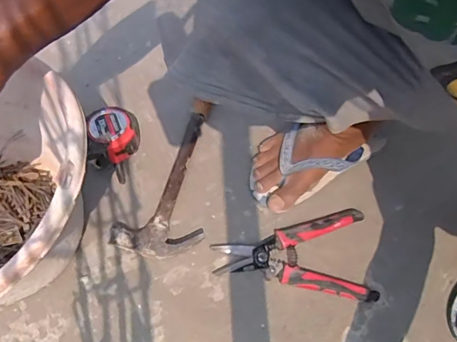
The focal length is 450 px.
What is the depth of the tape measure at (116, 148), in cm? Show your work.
Endpoints: (120, 107), (120, 183)
Real size: about 10.6 cm
Size in the image = 183 - 107 = 76 px
Distance = focal length * real size / size in the image = 450 * 10.6 / 76 = 62.8 cm
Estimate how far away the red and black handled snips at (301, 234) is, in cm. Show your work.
Endpoints: (209, 247), (364, 215)
Real size: about 20.6 cm
Size in the image = sqrt((364 - 209)^2 + (247 - 215)^2) = 158 px
Distance = focal length * real size / size in the image = 450 * 20.6 / 158 = 58.7 cm
